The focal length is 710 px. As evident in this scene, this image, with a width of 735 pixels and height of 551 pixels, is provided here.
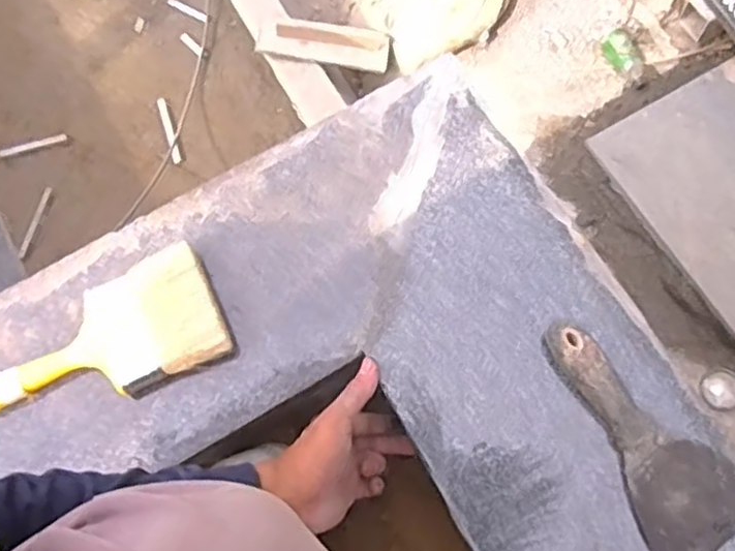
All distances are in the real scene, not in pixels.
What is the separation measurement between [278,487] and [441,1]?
1.626m

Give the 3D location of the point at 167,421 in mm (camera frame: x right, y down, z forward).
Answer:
(-161, 118, 584)

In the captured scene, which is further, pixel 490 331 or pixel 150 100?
pixel 150 100

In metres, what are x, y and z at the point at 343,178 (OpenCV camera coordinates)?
(-0.021, -0.088, 0.640)

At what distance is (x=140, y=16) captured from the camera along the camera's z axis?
211.0cm

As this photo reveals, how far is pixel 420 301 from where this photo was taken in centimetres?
59.6

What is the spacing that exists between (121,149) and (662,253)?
4.589 feet

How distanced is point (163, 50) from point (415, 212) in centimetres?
160.0

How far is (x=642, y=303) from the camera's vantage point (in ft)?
5.335

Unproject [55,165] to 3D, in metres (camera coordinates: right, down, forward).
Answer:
(-0.825, -0.291, 1.915)

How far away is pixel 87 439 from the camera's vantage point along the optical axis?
588mm

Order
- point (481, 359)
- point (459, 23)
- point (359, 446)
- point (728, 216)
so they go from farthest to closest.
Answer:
point (459, 23), point (728, 216), point (359, 446), point (481, 359)

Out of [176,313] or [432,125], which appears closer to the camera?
[176,313]

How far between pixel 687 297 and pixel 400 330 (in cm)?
119.5

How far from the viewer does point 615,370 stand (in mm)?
565

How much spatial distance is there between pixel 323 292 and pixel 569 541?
0.277 m

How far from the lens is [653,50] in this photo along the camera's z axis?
1.870 meters

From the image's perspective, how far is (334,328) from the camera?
595 mm

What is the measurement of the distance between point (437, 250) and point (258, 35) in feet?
4.761

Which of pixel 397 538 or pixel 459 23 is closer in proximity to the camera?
pixel 397 538

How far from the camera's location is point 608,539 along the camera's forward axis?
52.2 cm

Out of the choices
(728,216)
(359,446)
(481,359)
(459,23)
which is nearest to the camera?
(481,359)

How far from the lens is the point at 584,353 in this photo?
1.782 ft
